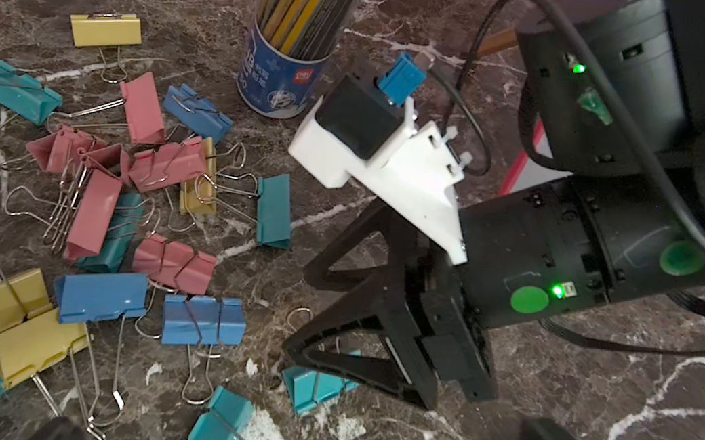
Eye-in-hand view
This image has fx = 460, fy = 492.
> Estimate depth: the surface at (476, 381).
Around 0.216 metres.
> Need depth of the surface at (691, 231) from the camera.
It's 0.170 metres away.
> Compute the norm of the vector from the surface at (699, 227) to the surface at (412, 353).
That's roughly 0.115 metres.
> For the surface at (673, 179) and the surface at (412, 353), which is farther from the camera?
The surface at (412, 353) is the farther one.
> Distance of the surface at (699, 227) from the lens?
Maybe 0.173 metres.
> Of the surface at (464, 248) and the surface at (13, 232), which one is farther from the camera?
It's the surface at (13, 232).
